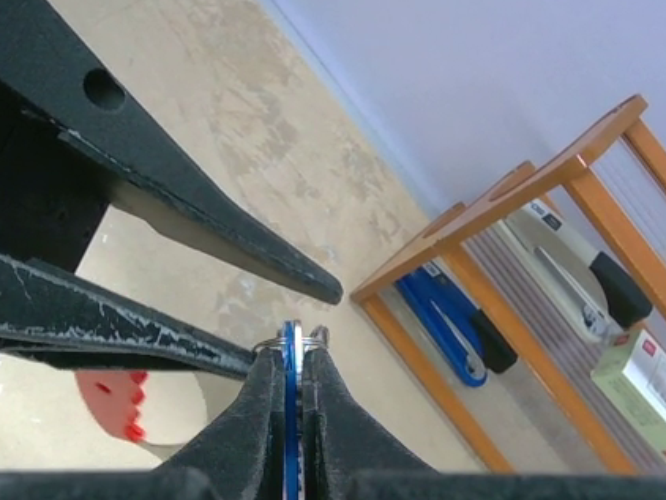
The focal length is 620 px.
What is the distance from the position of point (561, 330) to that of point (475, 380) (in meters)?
0.13

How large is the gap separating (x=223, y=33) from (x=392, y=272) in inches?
13.35

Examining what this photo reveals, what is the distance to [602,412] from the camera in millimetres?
548

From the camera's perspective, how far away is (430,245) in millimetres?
533

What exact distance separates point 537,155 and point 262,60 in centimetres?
31.5

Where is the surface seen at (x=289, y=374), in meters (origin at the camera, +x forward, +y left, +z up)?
(0.122, 0.009, -0.025)

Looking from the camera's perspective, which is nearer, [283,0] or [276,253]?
[276,253]

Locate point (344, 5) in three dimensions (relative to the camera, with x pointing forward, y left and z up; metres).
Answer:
(0.705, -0.012, 0.269)

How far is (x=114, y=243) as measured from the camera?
0.55m

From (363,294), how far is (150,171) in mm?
488

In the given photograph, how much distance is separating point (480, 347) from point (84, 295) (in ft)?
1.83

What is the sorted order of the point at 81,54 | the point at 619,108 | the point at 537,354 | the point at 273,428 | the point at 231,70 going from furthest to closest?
the point at 231,70
the point at 537,354
the point at 619,108
the point at 81,54
the point at 273,428

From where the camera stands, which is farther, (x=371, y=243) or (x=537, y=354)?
(x=371, y=243)

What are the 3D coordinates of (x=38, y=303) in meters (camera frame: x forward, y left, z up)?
(0.122, 0.060, -0.011)

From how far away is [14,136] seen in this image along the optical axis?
139 mm

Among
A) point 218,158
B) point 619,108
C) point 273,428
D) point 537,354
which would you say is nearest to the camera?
point 273,428

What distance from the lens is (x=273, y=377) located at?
0.12m

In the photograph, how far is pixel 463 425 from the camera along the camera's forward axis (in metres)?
0.64

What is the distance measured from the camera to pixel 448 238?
499 mm

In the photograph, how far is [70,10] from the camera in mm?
616

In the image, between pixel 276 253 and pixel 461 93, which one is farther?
pixel 461 93

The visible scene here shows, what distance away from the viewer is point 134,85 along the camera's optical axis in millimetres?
619

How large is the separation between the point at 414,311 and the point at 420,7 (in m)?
0.31
